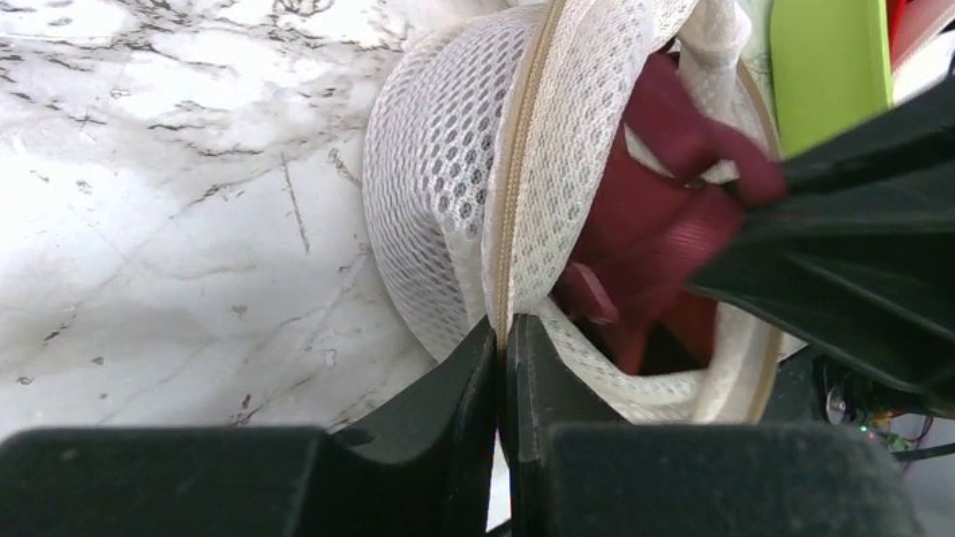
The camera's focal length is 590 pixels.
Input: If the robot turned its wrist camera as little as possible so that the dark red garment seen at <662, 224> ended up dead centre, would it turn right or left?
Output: Right.
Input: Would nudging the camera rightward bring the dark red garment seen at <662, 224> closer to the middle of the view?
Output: Yes.
